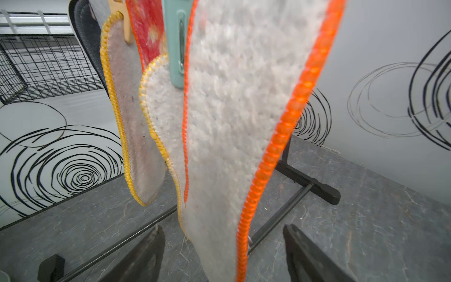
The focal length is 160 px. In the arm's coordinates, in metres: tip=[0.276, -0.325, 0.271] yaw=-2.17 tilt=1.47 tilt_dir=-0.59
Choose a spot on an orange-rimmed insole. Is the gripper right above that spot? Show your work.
Orange-rimmed insole: at (232, 109)
Spot straight below the gripper: below the image
Error right in the image ~ 0.007 m
Error up in the image ~ 0.013 m
Image right, in the arm's axes = (cos(yaw), sin(yaw)) = (cos(-2.17), sin(-2.17)) = (-0.564, -0.826)
Image up, in the arm's axes = (-sin(yaw), cos(yaw)) = (0.826, -0.564)
Move = error right * image right + error up * image up = 0.007 * (-0.564, -0.826) + 0.013 * (0.826, -0.564) = (0.007, -0.013) m
Goal = tip + move = (0.276, -0.325) + (0.007, -0.013) = (0.283, -0.338) m
Length of the move = sqrt(0.007**2 + (-0.013)**2) = 0.015 m
Lined up (within 0.02 m)? 0.015 < 0.02, so yes
